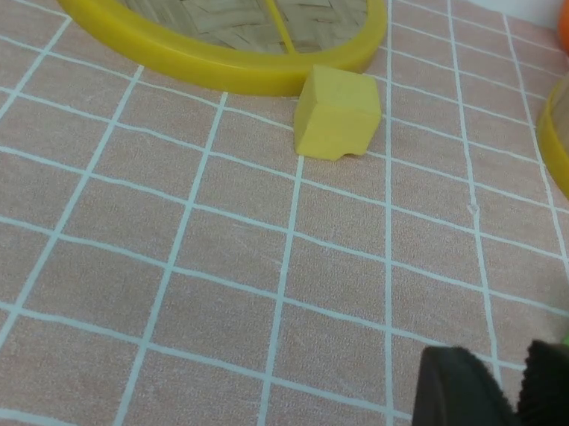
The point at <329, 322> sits 0.283 m from the camera.
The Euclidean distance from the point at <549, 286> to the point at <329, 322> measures 0.129 m.
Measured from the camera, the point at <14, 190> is 0.278 m away.
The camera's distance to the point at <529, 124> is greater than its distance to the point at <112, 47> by 0.081 m.
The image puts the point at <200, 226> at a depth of 0.299 m.
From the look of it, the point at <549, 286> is 0.345 m from the camera.
